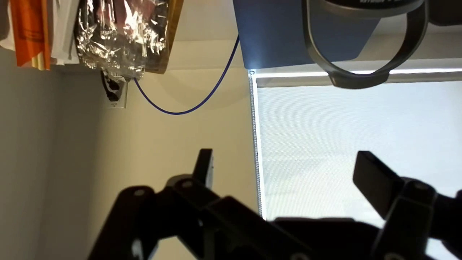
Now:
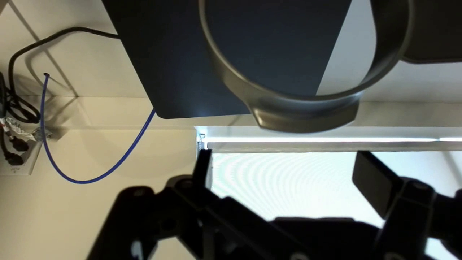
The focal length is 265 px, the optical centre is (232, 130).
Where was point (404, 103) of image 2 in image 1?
[443, 34]
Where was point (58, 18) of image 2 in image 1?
out of view
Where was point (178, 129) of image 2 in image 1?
[232, 67]
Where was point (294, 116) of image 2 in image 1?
[354, 79]
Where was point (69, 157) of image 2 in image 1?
[150, 94]
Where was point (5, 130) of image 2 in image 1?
[105, 74]
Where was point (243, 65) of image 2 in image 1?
[313, 35]
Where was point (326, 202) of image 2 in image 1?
[356, 127]
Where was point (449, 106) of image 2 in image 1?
out of view
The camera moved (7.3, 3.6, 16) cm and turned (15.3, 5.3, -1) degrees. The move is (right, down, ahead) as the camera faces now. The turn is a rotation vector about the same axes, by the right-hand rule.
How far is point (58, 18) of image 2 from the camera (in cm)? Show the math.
Same point in image 1: out of view, so can't triangulate
Depth ≈ 55.7 cm
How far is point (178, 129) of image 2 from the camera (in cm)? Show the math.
Same point in image 1: (232, 67)
Lens distortion: small
Corrected for the turn = (232, 67) rotated by (-15.3, -5.3, 1) degrees = (208, 139)
Parallax in x = 208 − 178 = 30 px
Pixels from centre = 208 − 232 = -24 px
Depth = (focal length × move right − pixels from centre × move ahead) / parallax = (265 × 7.3 − (-24) × 16) / 30 = (1934.5 − (-384)) / 30 = 2318.5 / 30 = 77.3 cm
